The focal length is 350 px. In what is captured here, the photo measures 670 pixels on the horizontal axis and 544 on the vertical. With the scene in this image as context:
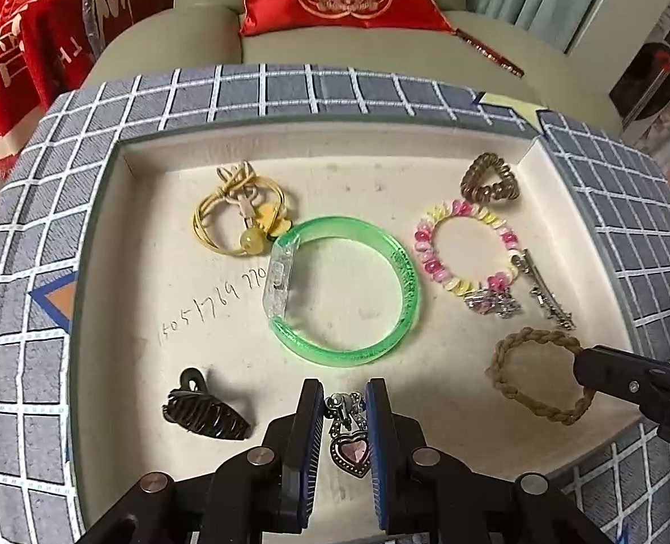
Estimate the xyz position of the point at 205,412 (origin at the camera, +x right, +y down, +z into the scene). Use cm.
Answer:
(-5.1, 5.3, 12.1)

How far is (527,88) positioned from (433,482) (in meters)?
0.651

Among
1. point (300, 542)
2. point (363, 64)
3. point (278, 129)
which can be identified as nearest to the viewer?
point (300, 542)

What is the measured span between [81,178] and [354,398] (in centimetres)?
23.7

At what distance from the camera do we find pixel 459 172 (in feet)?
0.751

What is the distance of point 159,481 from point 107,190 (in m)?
0.160

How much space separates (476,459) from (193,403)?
13.2 cm

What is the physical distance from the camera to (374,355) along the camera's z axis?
0.155 metres

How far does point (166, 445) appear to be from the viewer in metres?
0.130

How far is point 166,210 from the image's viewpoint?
187mm

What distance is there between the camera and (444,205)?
8.09 inches

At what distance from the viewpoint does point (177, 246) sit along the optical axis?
176 millimetres

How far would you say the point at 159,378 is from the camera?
143 mm

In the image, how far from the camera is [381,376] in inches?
6.16

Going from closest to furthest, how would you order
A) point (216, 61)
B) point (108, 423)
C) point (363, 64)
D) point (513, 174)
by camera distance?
point (108, 423), point (513, 174), point (216, 61), point (363, 64)

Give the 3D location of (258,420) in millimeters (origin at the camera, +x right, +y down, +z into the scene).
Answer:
(-34, 65, 141)

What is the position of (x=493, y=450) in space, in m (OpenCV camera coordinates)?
(0.079, 0.088, 0.145)

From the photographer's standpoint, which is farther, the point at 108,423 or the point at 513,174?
the point at 513,174

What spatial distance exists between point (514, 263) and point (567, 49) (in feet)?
3.102

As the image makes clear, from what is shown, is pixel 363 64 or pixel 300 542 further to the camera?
pixel 363 64

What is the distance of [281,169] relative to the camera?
8.24 inches

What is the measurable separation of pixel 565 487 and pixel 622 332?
0.330ft

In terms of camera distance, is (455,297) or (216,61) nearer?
(455,297)
